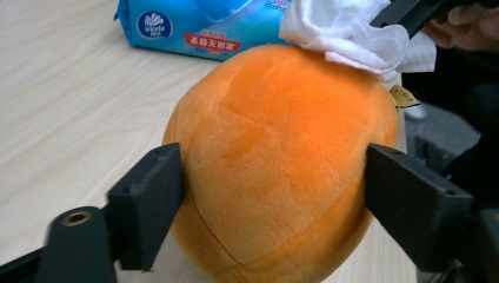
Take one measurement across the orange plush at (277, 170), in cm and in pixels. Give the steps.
True size ≈ 7.8 cm
Edge pixels: (164, 135), (363, 197)
Size in pixels = √((363 − 164)² + (197 − 135)²) = 208 px
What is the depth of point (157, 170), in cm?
7.2
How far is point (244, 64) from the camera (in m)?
0.095
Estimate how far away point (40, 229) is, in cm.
15.1
